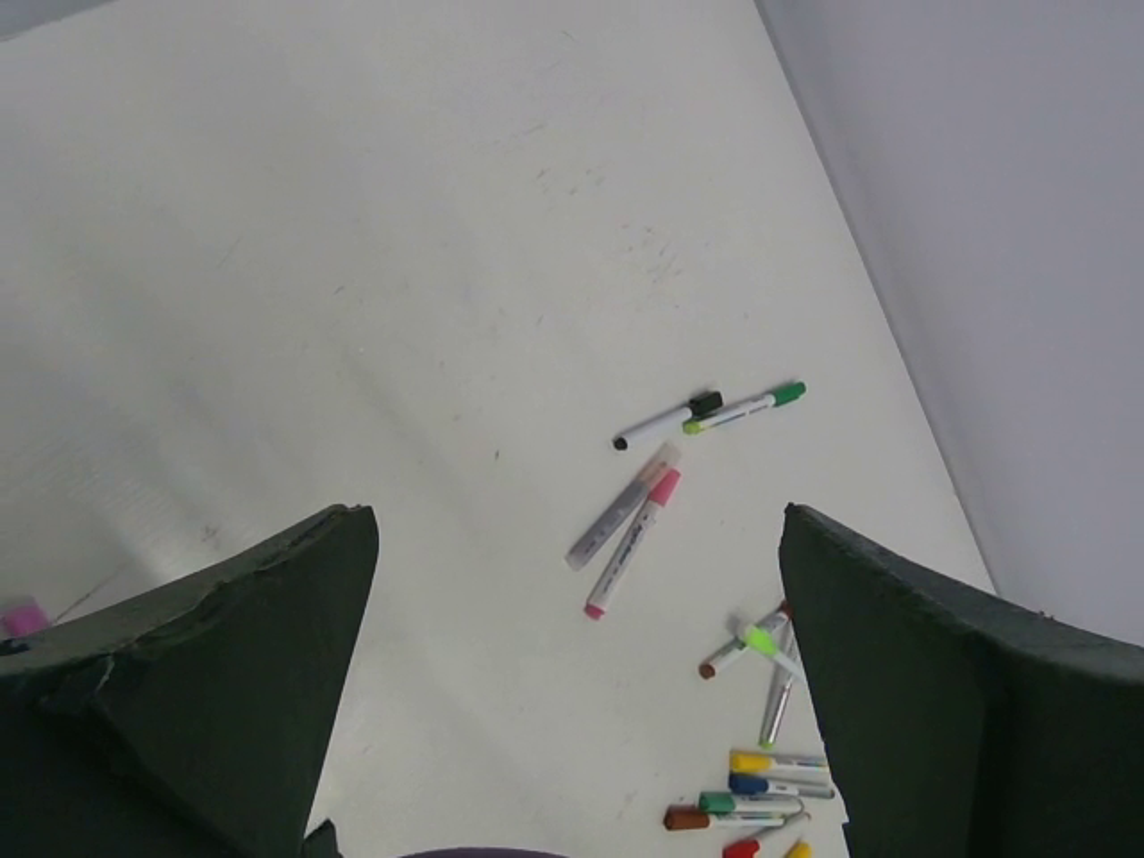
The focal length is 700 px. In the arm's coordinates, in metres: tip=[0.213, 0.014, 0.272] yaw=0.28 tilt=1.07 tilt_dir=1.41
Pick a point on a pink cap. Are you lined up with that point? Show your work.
Pink cap: at (665, 487)
Spot straight below the gripper: (263, 486)
Error right in the image ≈ 0.270 m
Error up in the image ≈ -0.003 m
Image right, in the arm's axes = (cos(yaw), sin(yaw)) = (cos(0.28), sin(0.28)) = (0.961, 0.276)
Image up, in the arm's axes = (-sin(yaw), cos(yaw)) = (-0.276, 0.961)
Move = error right × image right + error up × image up = 0.270 × (0.961, 0.276) + (-0.003) × (-0.276, 0.961) = (0.260, 0.072) m
Target = tip + move = (0.213, 0.014) + (0.260, 0.072) = (0.473, 0.086) m
Distance to move = √(0.260² + 0.072²) = 0.270 m
Lined up (within 0.02 m)? 0.270 ≥ 0.02, so no
